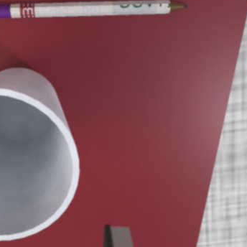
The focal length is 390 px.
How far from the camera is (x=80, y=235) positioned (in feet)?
1.044

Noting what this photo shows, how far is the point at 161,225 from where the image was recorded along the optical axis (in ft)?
1.064

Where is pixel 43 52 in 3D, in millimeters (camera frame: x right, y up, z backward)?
(-55, 49, -264)

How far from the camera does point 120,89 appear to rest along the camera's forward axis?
281 millimetres

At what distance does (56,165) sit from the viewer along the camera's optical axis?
0.227 meters

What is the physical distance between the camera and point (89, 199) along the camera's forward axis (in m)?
0.308

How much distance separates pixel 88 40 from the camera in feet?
0.872

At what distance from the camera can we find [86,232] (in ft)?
1.044

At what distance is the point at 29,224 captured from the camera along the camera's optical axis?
0.655 feet

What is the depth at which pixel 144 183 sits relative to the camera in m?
0.309
